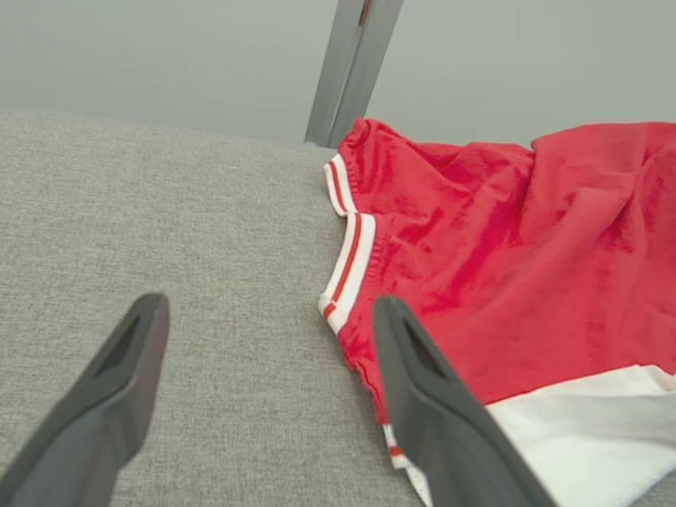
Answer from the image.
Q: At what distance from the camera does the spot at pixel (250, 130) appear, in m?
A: about 0.704 m
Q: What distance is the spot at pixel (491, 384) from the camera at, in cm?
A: about 21.8 cm
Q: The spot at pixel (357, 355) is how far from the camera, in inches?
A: about 8.6 in
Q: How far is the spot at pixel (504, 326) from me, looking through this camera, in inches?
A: about 9.2 in
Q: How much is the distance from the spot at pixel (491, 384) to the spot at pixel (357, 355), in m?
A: about 0.056 m
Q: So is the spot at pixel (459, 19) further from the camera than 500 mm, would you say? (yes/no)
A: yes
